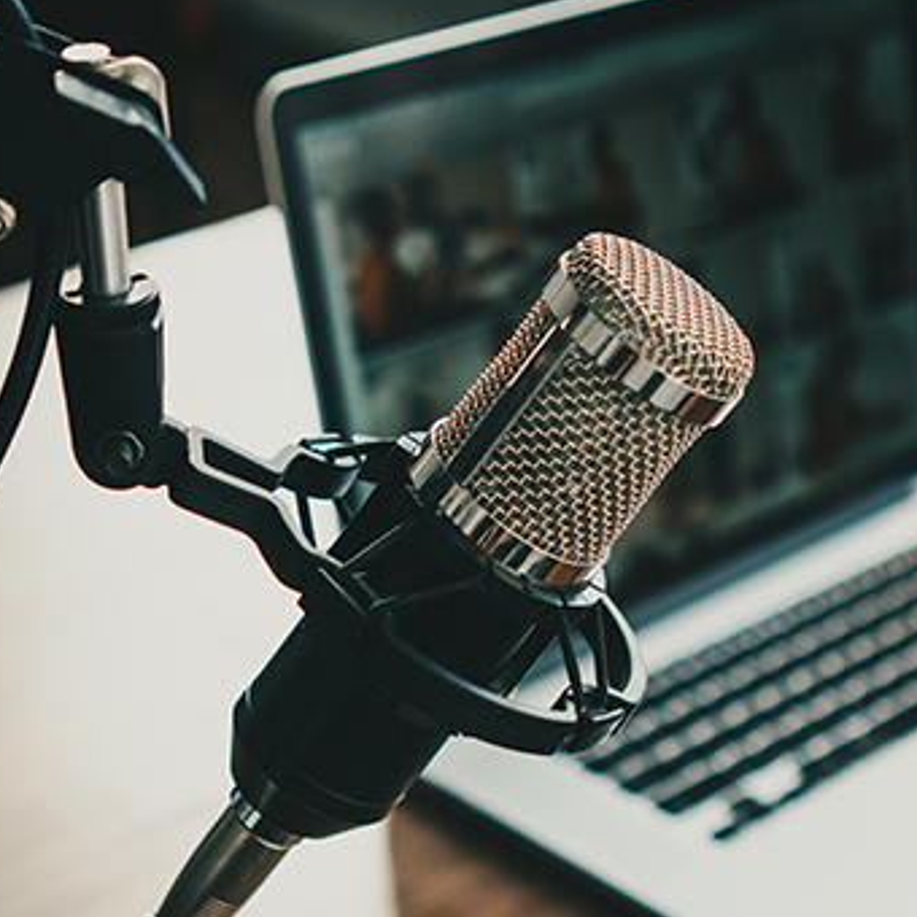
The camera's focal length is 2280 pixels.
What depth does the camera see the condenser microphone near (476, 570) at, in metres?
Somewhere near 0.558 m.
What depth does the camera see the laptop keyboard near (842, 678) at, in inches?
Estimated at 33.6 in.
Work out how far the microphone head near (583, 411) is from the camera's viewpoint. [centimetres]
I'd estimate 53.9 cm.
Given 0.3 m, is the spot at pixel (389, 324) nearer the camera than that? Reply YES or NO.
NO
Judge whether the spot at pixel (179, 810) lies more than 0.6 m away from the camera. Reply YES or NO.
YES
